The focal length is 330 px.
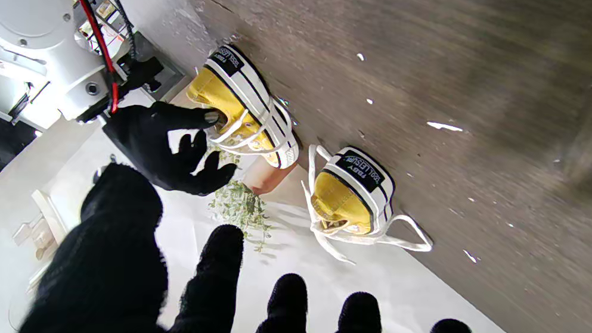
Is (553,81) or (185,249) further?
(185,249)

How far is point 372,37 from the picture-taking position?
154mm

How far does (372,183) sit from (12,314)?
89.4cm

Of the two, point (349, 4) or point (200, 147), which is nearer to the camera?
point (349, 4)

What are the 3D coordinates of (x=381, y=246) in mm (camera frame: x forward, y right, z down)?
(543, 137, 131)

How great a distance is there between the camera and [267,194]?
646mm

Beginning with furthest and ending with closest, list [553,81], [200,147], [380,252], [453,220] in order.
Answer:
[380,252], [200,147], [453,220], [553,81]

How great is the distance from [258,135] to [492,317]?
1.296 ft

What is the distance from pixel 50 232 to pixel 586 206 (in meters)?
0.962

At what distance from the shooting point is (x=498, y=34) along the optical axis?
0.103 m

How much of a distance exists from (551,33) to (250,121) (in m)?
0.305

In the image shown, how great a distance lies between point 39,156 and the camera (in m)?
0.860

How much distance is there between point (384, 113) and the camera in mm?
210

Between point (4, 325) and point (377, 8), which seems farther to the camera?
point (4, 325)

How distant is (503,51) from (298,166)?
0.546 m

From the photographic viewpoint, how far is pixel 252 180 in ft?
2.189

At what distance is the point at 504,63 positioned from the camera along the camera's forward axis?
0.110 meters

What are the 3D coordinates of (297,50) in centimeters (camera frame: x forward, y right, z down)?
(23.4, 0.1, -8.2)

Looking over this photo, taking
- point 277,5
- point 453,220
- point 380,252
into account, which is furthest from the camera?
point 380,252

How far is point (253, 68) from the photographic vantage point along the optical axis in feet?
1.161

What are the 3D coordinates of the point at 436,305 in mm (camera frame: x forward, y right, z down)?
(489, 202, 202)

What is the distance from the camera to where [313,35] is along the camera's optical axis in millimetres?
195

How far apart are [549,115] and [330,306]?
48.1 centimetres
